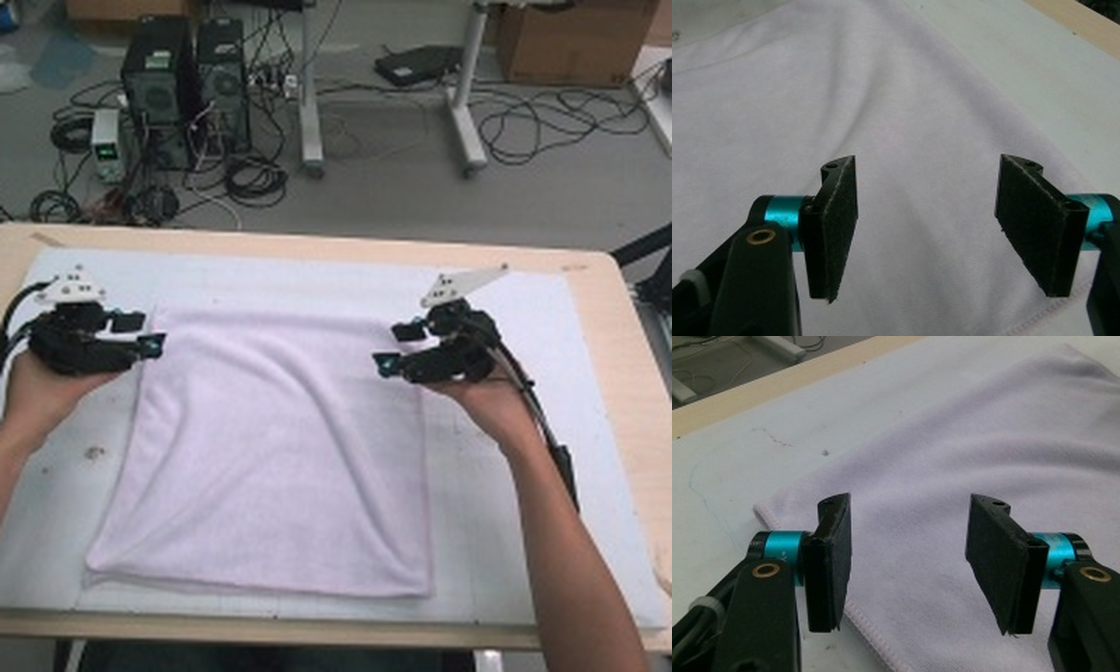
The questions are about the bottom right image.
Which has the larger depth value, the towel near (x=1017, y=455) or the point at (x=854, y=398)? the point at (x=854, y=398)
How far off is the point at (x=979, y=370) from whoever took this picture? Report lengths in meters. approximately 0.339m
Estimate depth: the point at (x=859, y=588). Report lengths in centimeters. approximately 17.2cm
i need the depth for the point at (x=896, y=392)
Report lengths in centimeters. approximately 29.9cm
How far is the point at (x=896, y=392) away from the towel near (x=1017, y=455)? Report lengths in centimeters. approximately 13.0cm
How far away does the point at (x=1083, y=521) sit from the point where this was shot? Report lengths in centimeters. approximately 21.4cm
